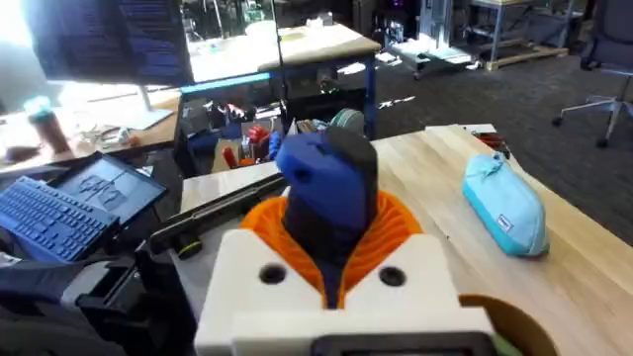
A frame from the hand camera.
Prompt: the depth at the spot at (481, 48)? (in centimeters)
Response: Depth: 362.8 centimeters.

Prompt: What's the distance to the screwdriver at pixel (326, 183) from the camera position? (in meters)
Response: That's 0.139 meters.

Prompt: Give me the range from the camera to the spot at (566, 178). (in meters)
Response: It's roughly 2.078 meters from the lens.

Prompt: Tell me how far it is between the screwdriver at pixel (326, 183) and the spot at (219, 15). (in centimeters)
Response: My estimate is 344.1 centimeters.

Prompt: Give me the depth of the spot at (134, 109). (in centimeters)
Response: Looks like 173.4 centimeters.

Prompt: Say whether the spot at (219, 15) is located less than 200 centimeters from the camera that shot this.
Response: No

